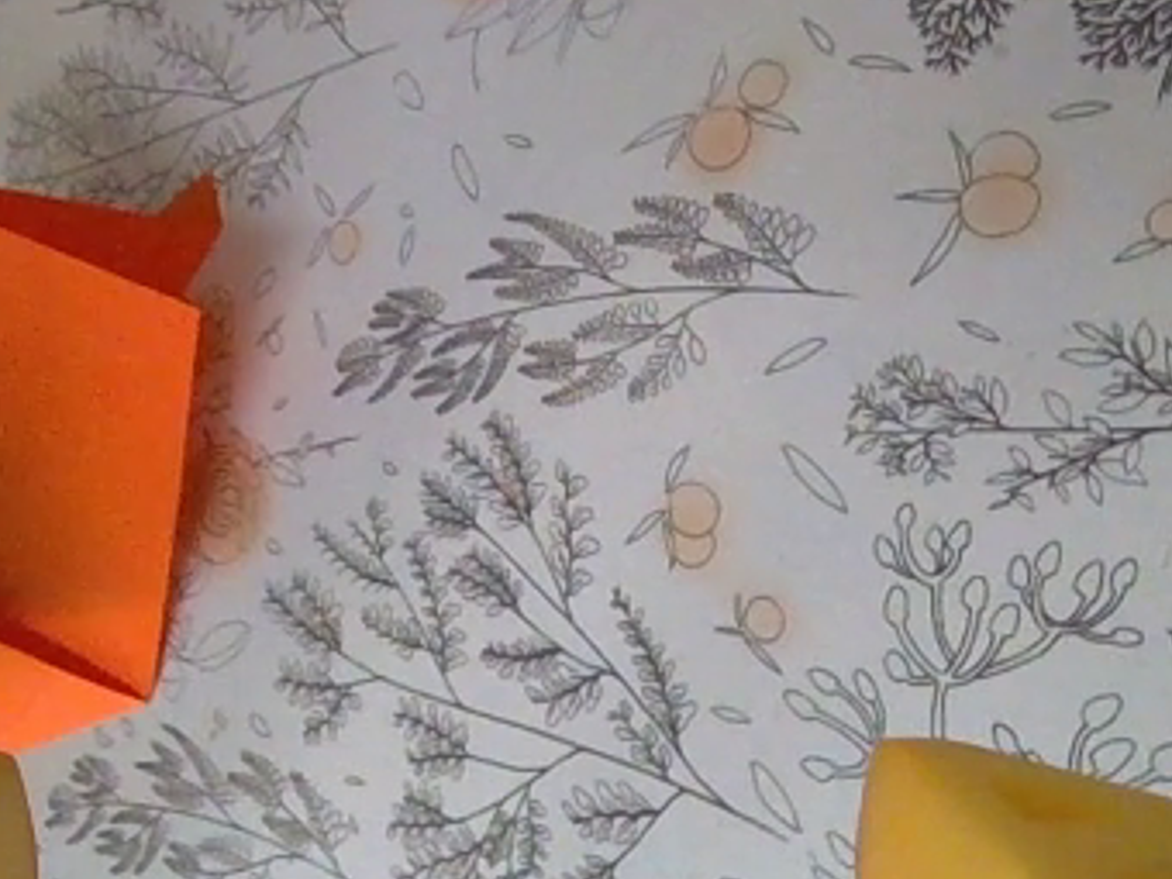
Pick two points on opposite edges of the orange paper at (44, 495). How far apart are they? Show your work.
True size ≈ 12.6 cm
Edges: (44, 198), (44, 739)
Size in the image = 739 - 198 = 541 px
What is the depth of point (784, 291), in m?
0.209
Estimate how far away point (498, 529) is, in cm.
24.3
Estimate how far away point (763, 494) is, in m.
0.207
